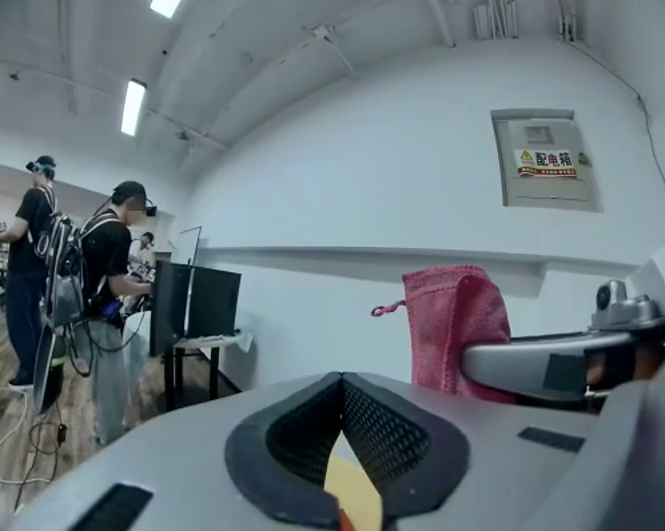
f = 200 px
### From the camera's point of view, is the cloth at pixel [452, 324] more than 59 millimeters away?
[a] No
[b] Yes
b

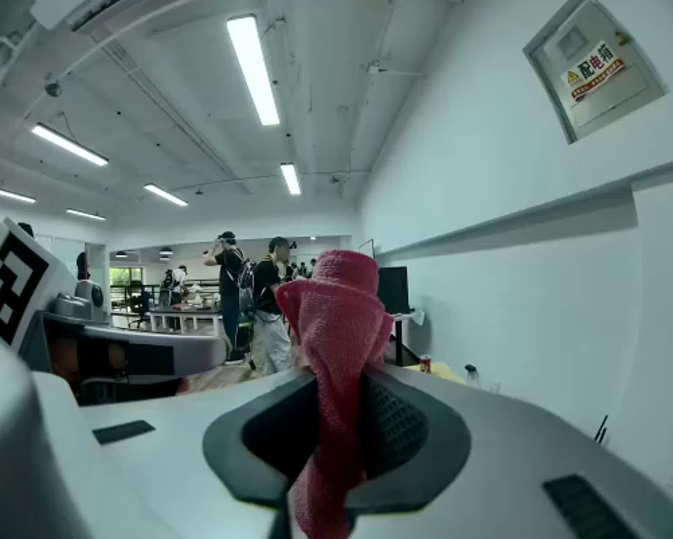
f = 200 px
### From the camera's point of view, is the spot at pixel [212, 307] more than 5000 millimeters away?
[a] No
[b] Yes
a

